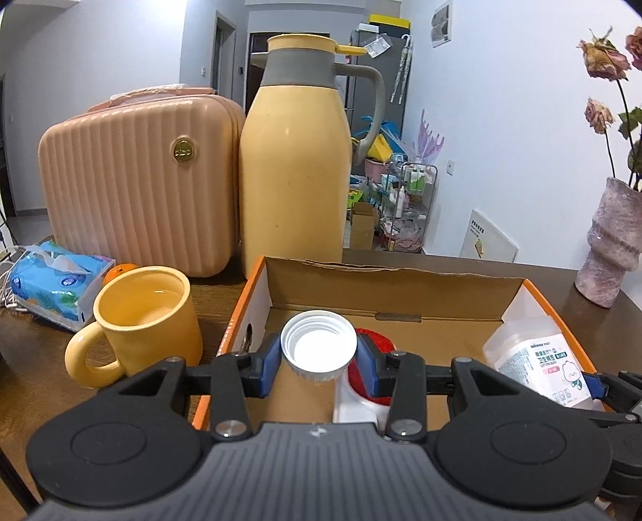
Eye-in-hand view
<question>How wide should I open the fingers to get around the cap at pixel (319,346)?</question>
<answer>approx. 37 millimeters</answer>
